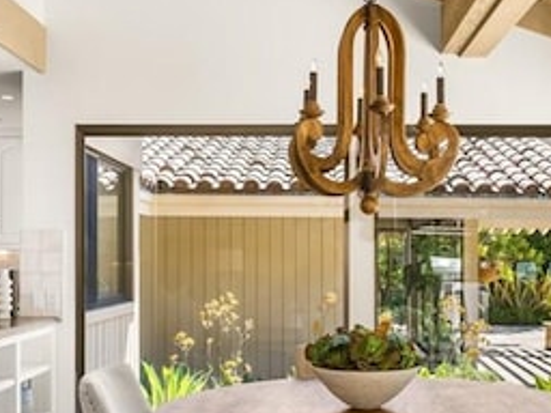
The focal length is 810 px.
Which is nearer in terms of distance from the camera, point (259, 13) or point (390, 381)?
point (390, 381)

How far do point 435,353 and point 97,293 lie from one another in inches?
82.5

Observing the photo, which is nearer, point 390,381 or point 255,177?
point 390,381

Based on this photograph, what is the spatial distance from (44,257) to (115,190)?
2.11ft

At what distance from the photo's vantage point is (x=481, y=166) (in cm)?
485

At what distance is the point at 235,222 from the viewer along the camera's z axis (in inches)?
198

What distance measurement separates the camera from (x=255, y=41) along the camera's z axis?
15.7ft

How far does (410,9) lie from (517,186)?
1.22 m

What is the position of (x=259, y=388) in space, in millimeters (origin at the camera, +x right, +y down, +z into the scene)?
(-63, 727, 3196)

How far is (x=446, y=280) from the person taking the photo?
15.8 feet

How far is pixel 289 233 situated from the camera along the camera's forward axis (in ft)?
16.3

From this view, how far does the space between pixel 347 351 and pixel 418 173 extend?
2.16 ft

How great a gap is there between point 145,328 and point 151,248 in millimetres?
508

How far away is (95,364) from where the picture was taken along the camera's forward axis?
4967 mm

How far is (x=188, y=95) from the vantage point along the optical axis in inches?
188

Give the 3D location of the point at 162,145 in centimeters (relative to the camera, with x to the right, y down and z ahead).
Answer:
(-69, -37, 506)

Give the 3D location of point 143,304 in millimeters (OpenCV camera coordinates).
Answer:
(-835, 626, 5150)

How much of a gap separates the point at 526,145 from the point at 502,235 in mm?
557

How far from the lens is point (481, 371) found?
4.74 m

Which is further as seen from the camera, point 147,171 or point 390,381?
point 147,171

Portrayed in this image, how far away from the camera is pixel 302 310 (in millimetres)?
4900
